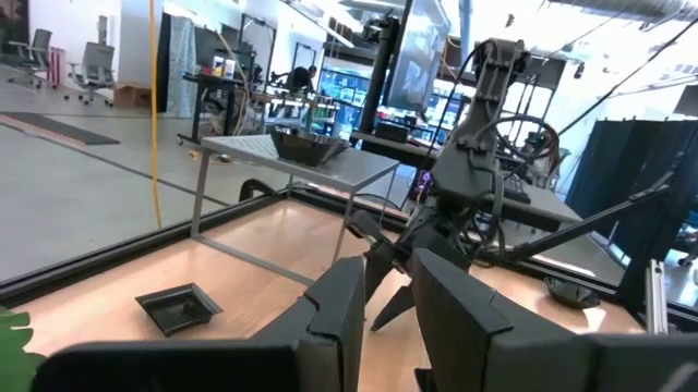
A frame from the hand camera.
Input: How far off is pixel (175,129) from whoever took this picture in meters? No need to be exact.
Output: approximately 5.1 m
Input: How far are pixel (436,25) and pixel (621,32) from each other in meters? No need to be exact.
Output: approximately 3.8 m
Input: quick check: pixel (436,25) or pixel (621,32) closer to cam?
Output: pixel (436,25)
